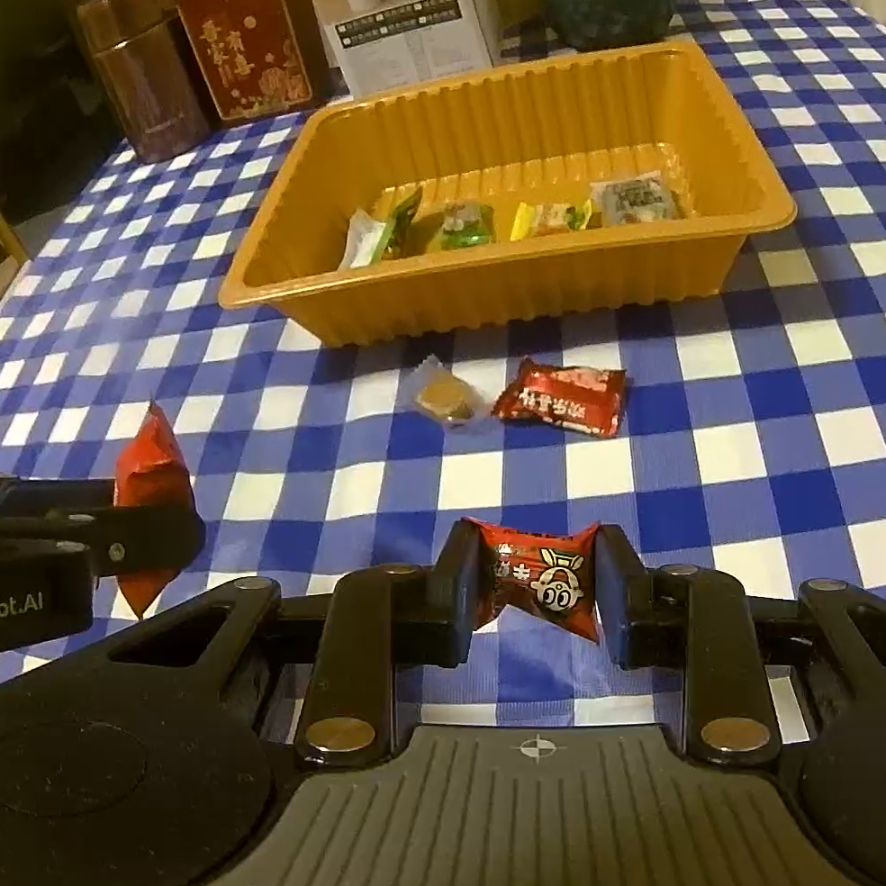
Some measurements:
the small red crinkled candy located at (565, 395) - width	0.026 meters
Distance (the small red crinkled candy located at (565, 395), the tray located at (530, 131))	0.225 meters
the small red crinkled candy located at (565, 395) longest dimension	0.052 meters
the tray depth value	0.435 meters
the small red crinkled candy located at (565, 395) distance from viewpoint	0.293 meters
